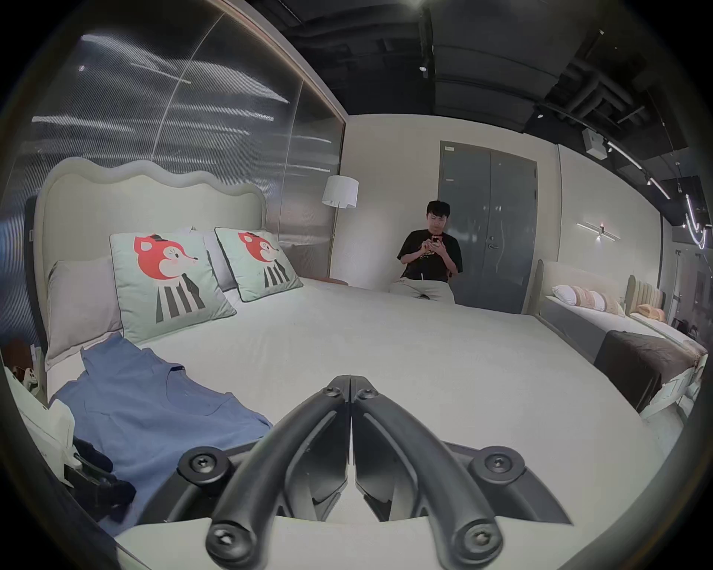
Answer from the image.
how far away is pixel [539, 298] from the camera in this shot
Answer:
about 6.8 ft
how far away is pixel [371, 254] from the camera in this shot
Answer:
about 9.3 ft
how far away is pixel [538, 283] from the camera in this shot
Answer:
about 6.9 ft
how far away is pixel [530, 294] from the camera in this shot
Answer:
about 7.5 ft
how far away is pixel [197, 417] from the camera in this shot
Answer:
about 0.8 ft
